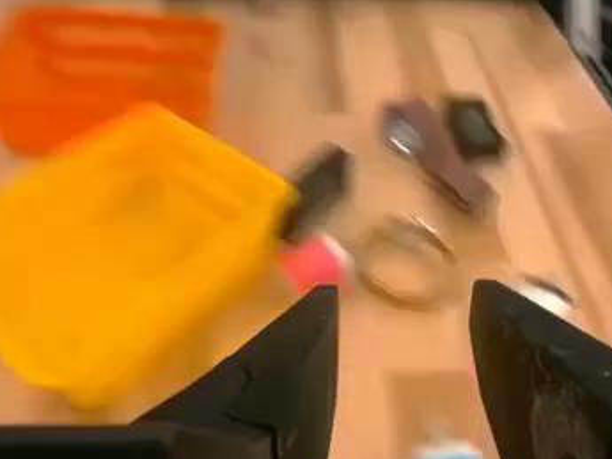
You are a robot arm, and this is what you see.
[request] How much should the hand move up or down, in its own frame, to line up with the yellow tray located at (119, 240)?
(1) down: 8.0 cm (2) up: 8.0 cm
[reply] 1
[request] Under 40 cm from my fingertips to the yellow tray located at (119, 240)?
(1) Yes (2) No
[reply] 1
